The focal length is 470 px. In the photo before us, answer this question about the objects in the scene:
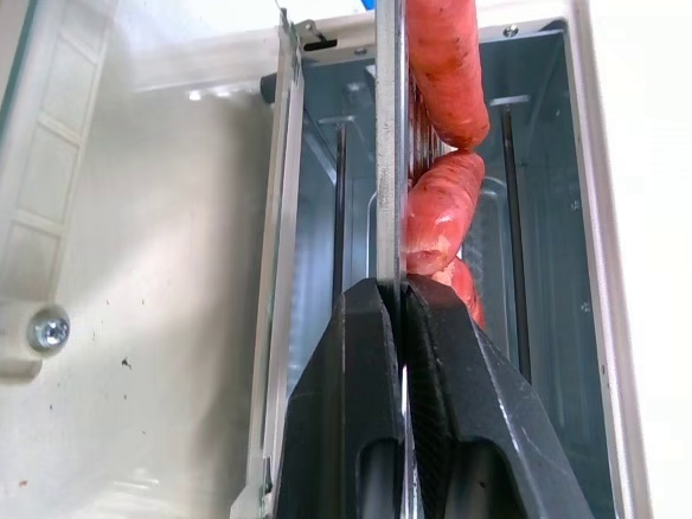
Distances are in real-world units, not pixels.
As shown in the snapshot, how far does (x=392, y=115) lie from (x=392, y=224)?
0.02 meters

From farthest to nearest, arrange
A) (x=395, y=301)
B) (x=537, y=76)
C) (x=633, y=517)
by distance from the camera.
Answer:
(x=537, y=76) > (x=633, y=517) > (x=395, y=301)

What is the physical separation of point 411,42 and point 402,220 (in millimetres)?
38

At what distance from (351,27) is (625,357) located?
0.632 feet

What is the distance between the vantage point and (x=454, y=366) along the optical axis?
6.4cm

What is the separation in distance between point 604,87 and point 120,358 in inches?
9.16

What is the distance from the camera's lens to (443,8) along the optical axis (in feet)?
0.29

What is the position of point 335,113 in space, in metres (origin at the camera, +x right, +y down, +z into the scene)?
(-0.006, -0.091, 0.290)

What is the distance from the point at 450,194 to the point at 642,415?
132 mm

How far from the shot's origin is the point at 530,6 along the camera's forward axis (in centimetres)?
21.8

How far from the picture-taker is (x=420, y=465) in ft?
0.22

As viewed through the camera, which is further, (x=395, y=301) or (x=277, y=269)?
(x=277, y=269)

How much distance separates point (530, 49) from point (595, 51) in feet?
0.12

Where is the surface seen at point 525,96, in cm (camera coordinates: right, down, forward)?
(10.2, -9.2, 26.4)

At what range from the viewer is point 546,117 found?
25.5 centimetres

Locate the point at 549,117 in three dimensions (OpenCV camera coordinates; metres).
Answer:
(0.109, -0.076, 0.252)

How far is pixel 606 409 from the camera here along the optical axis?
181mm

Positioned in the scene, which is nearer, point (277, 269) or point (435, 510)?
point (435, 510)

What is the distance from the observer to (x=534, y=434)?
60 millimetres

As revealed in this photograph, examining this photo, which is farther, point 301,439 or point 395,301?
point 395,301

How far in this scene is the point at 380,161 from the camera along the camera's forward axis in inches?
3.63

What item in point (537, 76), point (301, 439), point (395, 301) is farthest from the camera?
point (537, 76)

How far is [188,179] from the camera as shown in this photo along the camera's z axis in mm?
226
